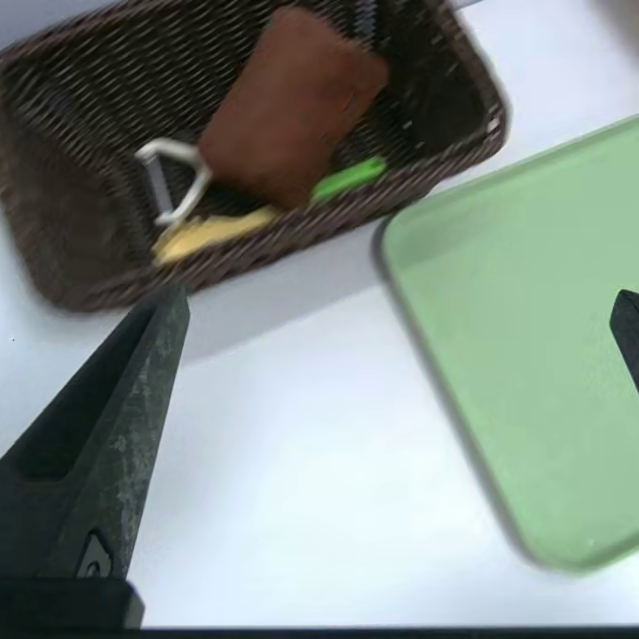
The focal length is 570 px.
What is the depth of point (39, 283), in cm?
30.9
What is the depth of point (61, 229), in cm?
35.4
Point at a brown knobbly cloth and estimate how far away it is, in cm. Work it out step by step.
Location: (309, 82)
Opposite edges: (244, 192), (338, 34)
Apparent size = √((338 − 244)² + (192 − 34)²) = 184 px
Physical size ≈ 12.1 cm
Depth = focal length × physical size / apparent size = 570 × 12.1 / 184 = 37.5 cm
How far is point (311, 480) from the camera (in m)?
0.372
